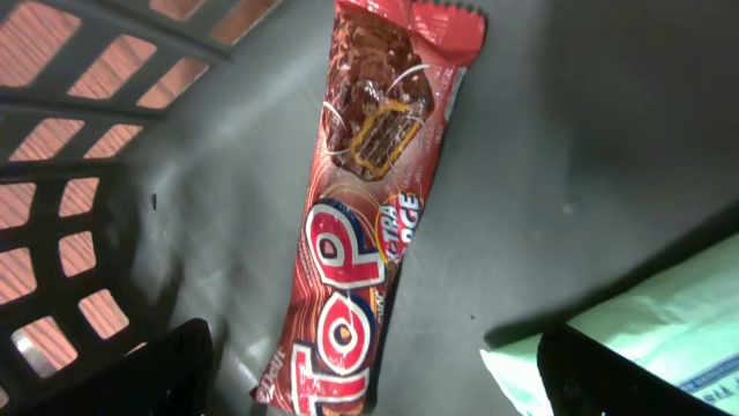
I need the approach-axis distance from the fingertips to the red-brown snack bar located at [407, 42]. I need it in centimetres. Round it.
6
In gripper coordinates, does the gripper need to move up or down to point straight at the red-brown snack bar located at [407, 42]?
up
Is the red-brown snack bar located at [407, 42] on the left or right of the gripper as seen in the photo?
right
